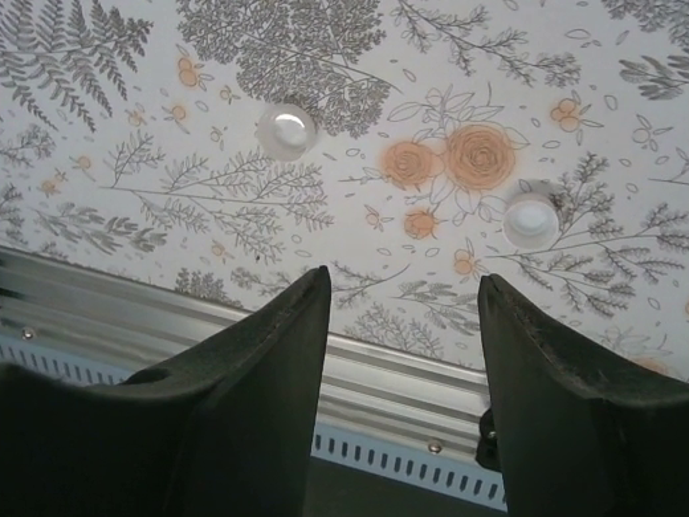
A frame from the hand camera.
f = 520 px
Prompt: Relative to the gripper, how far over to the left or right is the small white bottle cap at (288, 127)?
Response: left: 7.1 centimeters

Prompt: Distance of the small white bottle cap at (288, 127) from the lens?
Response: 30.9 centimeters

